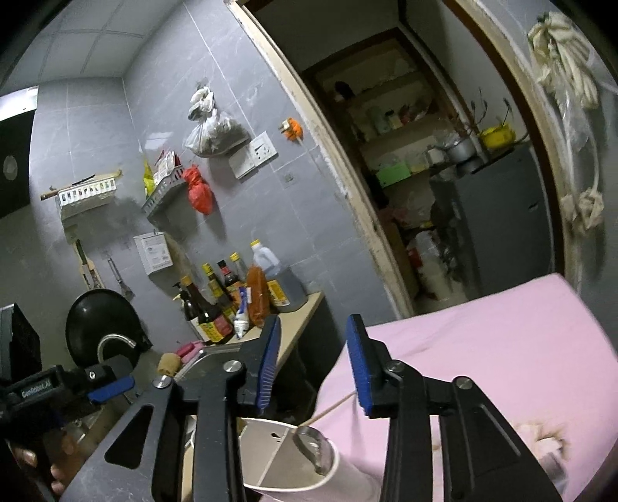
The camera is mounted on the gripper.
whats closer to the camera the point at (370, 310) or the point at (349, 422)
The point at (349, 422)
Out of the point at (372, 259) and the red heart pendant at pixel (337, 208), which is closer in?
Red heart pendant not found
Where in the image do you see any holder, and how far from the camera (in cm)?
(286, 460), 16.1 cm
